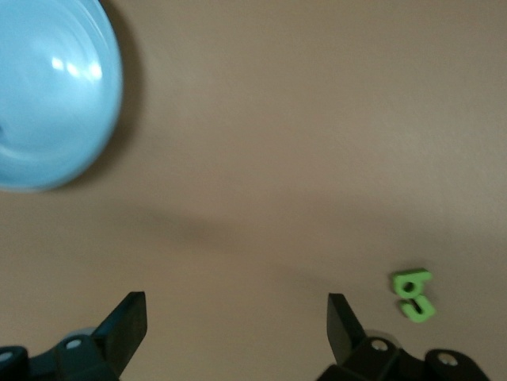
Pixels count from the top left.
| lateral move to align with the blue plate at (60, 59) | Left: 0.164 m |
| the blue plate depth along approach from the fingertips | 0.122 m |
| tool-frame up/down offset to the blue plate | Up: 0.171 m |
